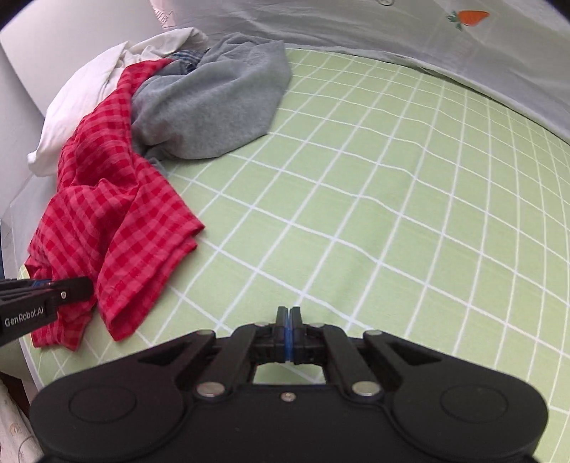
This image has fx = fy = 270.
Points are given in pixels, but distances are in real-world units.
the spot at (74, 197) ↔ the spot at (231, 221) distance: 145 mm
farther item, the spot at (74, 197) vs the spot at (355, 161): the spot at (355, 161)
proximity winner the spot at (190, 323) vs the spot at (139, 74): the spot at (190, 323)
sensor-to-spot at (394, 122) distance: 259 mm
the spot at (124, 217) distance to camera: 181 mm
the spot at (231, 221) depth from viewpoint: 216 mm
